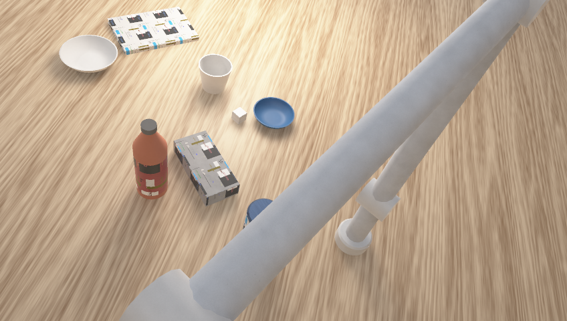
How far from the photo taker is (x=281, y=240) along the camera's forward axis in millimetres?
359

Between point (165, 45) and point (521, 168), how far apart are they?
1076mm

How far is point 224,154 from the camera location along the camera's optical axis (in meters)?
1.124

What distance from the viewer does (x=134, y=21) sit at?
52.61 inches

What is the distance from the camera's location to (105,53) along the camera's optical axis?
48.99 inches

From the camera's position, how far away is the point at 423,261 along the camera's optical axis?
1.049 meters

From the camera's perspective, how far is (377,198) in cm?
87.8

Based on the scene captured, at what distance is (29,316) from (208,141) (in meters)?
0.505

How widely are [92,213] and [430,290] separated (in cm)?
74.9

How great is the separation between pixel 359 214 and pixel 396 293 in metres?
0.202

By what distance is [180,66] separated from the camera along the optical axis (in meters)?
1.281

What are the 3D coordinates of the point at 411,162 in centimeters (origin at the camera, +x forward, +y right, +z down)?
(79.4, 22.3, 0.4)

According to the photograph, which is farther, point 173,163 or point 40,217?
point 173,163

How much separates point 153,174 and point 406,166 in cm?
50.3

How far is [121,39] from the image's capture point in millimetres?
1281

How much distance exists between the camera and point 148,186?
0.970 meters

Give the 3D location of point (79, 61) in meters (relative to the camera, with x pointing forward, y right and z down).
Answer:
(1.214, -0.542, -0.264)

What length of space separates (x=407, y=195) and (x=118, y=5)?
1020 mm

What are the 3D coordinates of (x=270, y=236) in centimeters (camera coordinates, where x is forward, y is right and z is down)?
(35.8, -1.0, 6.0)

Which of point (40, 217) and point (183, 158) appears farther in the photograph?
point (183, 158)

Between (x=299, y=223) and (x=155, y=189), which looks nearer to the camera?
(x=299, y=223)

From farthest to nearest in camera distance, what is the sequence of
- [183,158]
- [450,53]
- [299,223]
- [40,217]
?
[183,158] → [40,217] → [450,53] → [299,223]

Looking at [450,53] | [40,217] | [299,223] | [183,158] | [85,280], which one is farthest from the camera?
[183,158]
